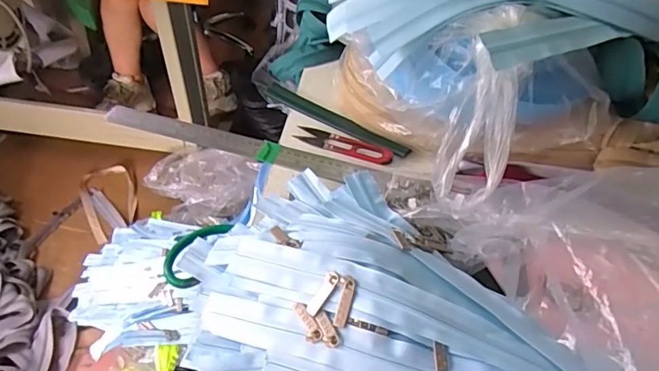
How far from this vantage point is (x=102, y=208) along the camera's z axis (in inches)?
54.08

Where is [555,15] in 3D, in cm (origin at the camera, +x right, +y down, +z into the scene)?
(19.6, -14.8, 42.9)

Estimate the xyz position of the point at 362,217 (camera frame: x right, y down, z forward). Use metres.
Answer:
(0.031, 0.030, 0.459)

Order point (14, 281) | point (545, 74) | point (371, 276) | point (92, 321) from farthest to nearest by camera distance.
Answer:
point (14, 281) > point (92, 321) > point (545, 74) > point (371, 276)

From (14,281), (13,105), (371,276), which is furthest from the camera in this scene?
(13,105)

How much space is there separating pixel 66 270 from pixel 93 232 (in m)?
0.122

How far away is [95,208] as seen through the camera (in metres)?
1.376

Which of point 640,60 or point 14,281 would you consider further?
point 14,281

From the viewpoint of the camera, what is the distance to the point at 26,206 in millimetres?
1369

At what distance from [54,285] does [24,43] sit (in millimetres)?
586

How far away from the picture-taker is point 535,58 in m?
0.398

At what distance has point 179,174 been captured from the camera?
4.040 feet

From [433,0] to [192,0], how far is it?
1.798 ft

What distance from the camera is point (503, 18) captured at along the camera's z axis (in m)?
0.410

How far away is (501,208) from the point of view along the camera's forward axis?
0.441 m

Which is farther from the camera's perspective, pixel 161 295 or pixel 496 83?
pixel 161 295

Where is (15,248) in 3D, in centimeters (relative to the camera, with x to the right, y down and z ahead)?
(-80.3, 16.1, 126.2)

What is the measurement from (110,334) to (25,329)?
0.347 metres

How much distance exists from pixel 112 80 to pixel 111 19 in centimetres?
18.2

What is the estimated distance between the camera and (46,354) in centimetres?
110.1

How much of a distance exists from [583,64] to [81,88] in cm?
166.7

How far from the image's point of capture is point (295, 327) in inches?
15.50
